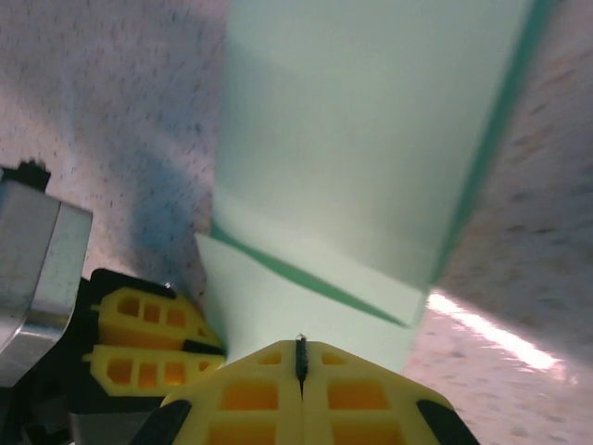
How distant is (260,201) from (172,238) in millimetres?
67

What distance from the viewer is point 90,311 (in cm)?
14.7

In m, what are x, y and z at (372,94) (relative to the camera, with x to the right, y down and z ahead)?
(0.022, -0.039, 0.105)

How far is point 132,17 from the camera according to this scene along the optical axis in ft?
0.534

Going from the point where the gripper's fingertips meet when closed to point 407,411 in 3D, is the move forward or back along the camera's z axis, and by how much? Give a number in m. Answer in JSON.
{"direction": "back", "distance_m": 0.034}

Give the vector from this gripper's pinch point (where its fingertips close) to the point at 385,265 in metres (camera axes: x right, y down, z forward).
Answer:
(0.027, -0.022, 0.024)

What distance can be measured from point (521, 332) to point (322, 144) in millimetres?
79

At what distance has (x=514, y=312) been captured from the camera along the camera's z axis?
0.097 meters

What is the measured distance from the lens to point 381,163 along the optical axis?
0.109 meters

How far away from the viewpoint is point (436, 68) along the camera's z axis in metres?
0.094

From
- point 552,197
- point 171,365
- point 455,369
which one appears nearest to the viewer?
point 552,197

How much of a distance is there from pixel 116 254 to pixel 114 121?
83mm

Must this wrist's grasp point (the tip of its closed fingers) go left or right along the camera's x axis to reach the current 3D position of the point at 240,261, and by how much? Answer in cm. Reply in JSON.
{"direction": "left", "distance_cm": 2.6}

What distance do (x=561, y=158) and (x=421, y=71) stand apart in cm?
4.0

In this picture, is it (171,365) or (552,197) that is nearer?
(552,197)

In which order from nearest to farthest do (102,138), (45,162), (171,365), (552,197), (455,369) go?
(552,197)
(455,369)
(171,365)
(102,138)
(45,162)

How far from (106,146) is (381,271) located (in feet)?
0.561

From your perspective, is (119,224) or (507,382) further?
(119,224)

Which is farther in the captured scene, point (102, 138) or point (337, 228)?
point (102, 138)

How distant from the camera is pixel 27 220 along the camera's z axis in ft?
0.304

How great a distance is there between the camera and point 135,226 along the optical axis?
20.5cm

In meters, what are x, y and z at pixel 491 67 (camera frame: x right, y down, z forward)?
(0.047, -0.038, 0.087)

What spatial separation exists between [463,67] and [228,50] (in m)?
0.084

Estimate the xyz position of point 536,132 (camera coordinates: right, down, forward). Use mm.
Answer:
(56, -22, 84)

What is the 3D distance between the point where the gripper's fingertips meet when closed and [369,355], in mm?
45

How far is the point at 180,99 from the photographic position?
0.514ft

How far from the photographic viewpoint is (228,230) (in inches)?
6.22
